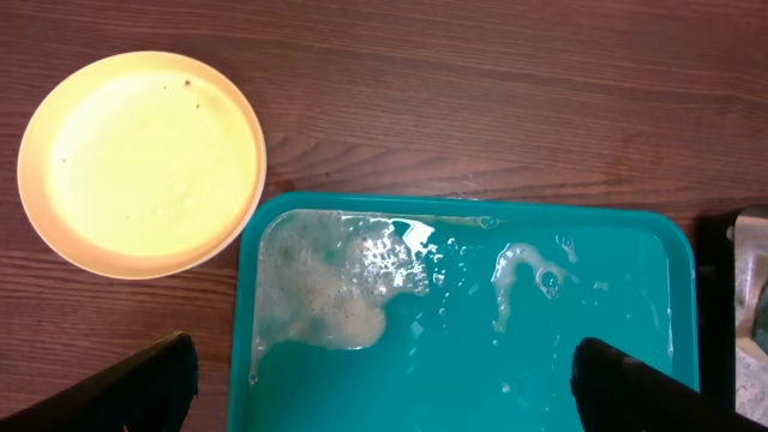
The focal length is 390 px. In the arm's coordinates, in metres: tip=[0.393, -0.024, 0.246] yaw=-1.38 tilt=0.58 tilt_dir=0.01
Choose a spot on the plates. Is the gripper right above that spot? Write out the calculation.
Plates: pixel (142, 162)
Spot straight below the gripper: (351, 287)
Gap right in the image ≈ -0.181 m
Gap up in the image ≈ 0.104 m
Image right, in the arm's axes = (cos(yaw), sin(yaw)) = (cos(-1.38), sin(-1.38)) = (0.190, -0.982)
Image up, in the arm's axes = (-sin(yaw), cos(yaw)) = (0.982, 0.190)
Move = gap right * image right + gap up * image up = -0.181 * (0.190, -0.982) + 0.104 * (0.982, 0.190) = (0.068, 0.198) m
New position = tip + move = (0.393, -0.024) + (0.068, 0.198) = (0.461, 0.174) m
Distance to move = sqrt(0.068^2 + 0.198^2) = 0.209 m
Lined up (within 0.02 m)? 0.209 >= 0.02, so no
